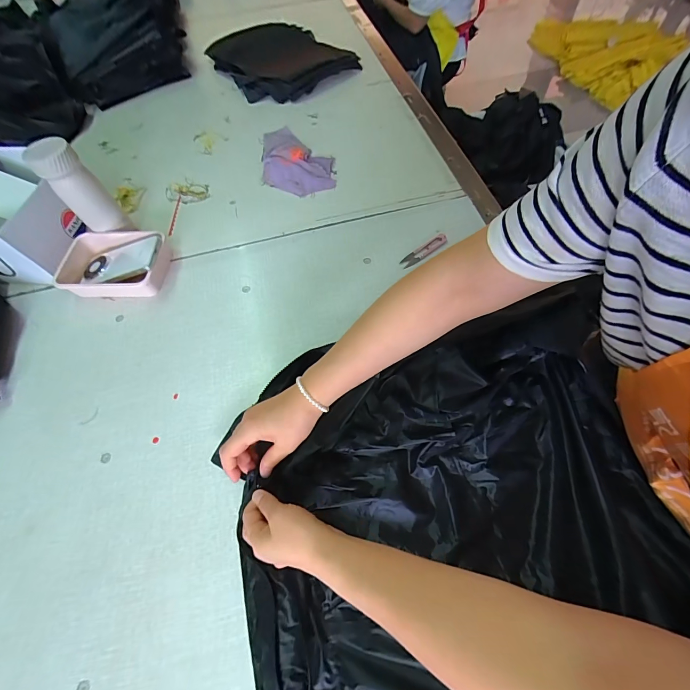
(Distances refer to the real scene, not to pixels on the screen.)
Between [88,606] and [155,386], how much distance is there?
271mm

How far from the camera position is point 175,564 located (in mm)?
409

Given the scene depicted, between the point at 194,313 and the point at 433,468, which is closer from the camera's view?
the point at 433,468

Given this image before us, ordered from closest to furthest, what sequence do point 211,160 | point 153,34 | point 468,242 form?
point 468,242 → point 211,160 → point 153,34

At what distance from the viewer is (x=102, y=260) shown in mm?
620

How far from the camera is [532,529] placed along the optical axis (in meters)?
0.392

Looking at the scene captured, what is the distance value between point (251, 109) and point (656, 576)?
1144mm

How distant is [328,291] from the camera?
0.580 metres

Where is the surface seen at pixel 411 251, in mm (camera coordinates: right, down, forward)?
(124, -171, 608)

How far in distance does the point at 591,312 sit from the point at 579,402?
5.35 inches

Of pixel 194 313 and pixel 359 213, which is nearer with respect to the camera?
pixel 194 313

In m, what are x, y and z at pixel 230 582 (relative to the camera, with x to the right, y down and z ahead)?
(-0.133, 0.278, 0.395)

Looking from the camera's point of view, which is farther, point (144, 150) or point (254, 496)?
point (144, 150)

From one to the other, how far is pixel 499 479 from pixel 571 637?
0.216 m

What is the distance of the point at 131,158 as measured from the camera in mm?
822

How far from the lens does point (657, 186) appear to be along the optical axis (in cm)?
17.8

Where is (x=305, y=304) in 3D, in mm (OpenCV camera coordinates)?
(-66, -69, 574)

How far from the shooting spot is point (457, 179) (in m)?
0.705

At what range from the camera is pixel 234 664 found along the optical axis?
14.24 inches

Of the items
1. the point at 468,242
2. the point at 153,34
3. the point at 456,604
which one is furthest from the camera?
the point at 153,34

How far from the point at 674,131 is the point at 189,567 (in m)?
0.571

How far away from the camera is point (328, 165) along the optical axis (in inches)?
28.71

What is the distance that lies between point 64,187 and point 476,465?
0.772 m
